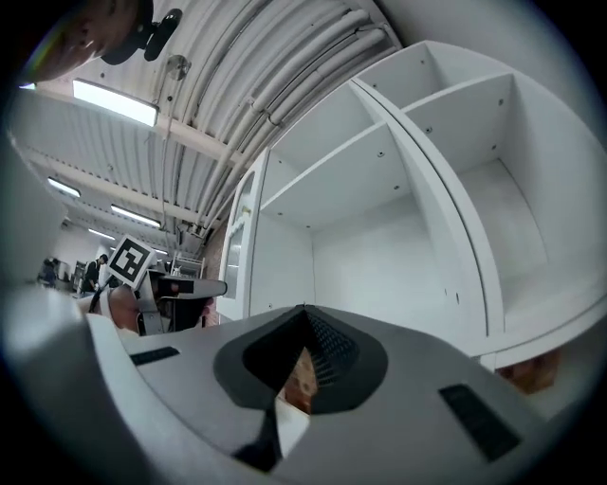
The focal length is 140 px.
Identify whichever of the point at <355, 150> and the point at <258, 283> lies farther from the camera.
point at <258, 283>
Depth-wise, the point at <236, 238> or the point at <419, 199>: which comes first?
point at <419, 199>
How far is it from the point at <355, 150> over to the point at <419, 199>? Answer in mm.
172
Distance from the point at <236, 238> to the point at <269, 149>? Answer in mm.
412
